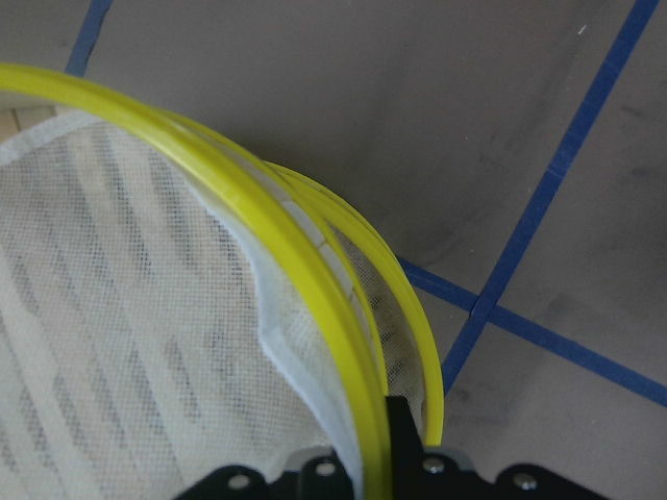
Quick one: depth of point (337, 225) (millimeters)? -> 223 mm
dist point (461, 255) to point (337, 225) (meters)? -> 0.070 m
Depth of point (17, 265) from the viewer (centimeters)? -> 18.9 cm
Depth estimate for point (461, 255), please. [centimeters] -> 24.9 cm
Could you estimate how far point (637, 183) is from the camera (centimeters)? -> 24.0 cm
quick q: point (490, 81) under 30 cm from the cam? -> Yep
